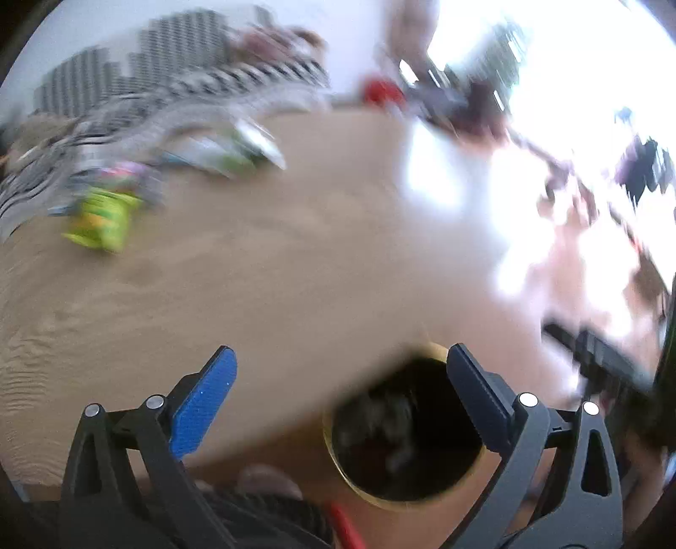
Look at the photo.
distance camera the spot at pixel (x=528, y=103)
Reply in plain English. Along the camera's viewing axis, the spot at pixel (x=528, y=103) is 75.5 inches out.
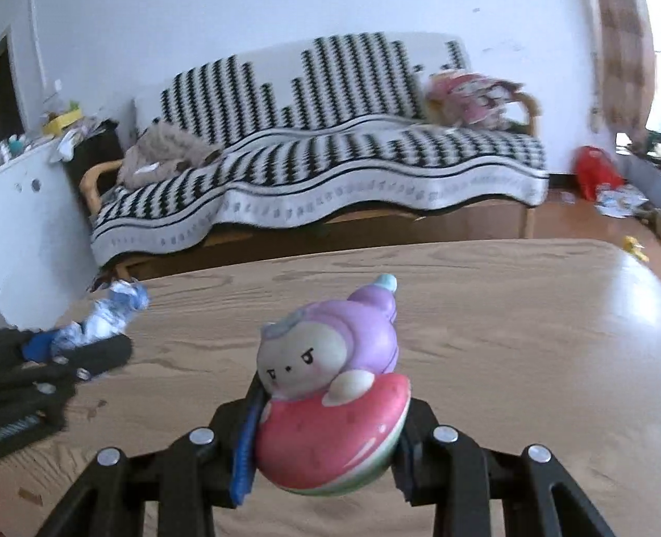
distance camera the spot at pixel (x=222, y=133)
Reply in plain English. Along the camera's viewing axis, the spot at pixel (x=222, y=133) is 51.0 inches out.
